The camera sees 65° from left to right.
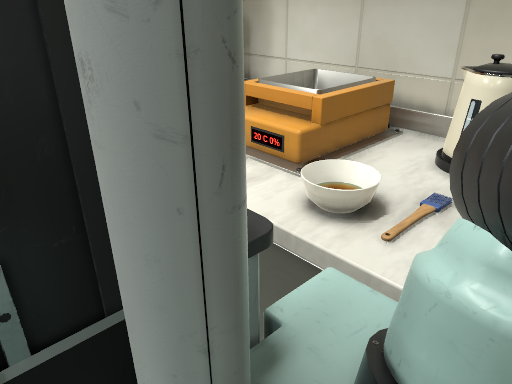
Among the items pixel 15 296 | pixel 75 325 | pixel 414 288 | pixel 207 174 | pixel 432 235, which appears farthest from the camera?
pixel 432 235

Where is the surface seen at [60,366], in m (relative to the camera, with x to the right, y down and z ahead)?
(-0.113, 0.101, 0.233)

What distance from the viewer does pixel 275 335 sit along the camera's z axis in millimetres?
368

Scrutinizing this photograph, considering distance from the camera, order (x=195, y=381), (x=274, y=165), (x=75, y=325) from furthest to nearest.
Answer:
(x=274, y=165)
(x=75, y=325)
(x=195, y=381)

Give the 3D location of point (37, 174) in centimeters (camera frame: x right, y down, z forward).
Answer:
(-10.7, -0.9, 19.7)

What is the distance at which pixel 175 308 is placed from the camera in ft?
0.462

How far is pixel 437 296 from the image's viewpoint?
237mm

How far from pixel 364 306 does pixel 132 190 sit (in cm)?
33.5

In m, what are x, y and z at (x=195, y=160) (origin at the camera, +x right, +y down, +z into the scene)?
(-0.018, -0.009, 0.120)

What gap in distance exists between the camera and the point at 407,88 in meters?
1.160

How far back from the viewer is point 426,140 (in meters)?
1.086

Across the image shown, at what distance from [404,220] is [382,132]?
0.509 m

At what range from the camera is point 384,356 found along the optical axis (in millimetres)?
284

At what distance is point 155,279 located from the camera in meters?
0.136

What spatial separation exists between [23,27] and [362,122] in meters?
0.937

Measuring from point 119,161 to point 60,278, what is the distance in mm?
135

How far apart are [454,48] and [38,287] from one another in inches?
43.89

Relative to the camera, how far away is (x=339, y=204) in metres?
0.689

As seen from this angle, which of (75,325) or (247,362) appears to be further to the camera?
(75,325)

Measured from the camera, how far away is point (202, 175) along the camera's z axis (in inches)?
4.84

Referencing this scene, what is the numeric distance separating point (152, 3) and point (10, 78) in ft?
0.371

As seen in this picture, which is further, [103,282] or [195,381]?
[103,282]
